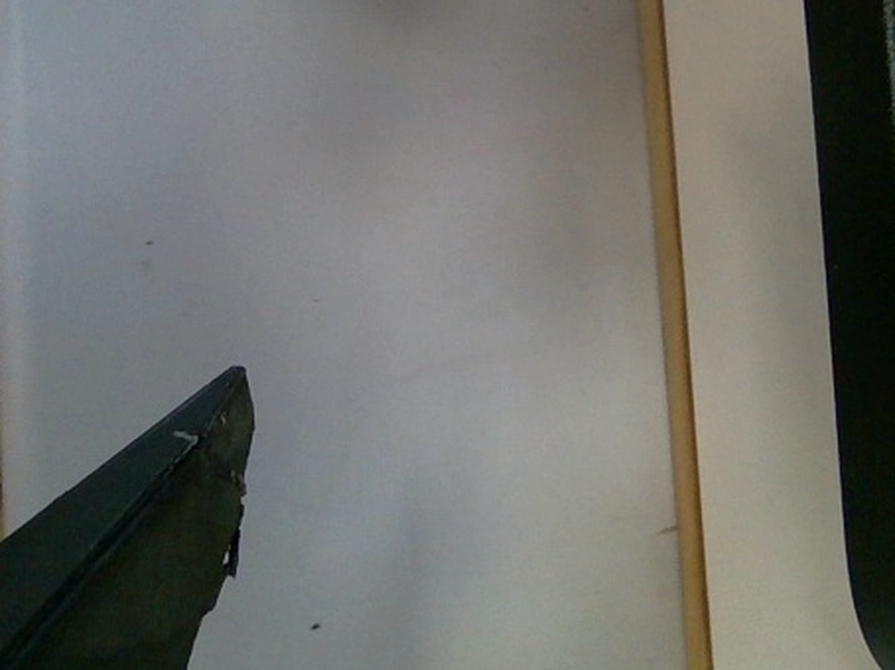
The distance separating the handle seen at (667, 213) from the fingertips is 16.1 centimeters.
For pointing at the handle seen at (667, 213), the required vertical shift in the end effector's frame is down.
